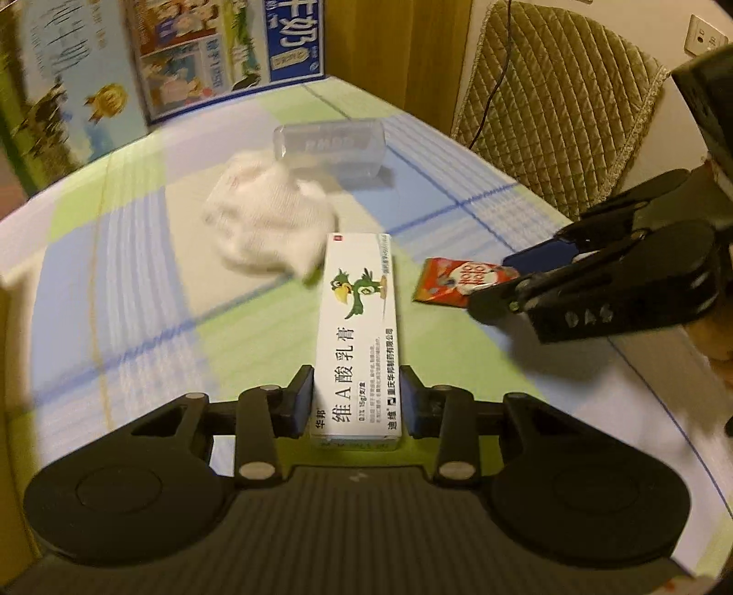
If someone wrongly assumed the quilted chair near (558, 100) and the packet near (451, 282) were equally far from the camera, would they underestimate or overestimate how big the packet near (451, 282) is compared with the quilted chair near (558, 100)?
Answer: Overestimate.
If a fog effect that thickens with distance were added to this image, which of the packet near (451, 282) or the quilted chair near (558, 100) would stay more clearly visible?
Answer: The packet.
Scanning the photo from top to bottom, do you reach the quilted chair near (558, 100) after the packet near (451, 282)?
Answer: No.
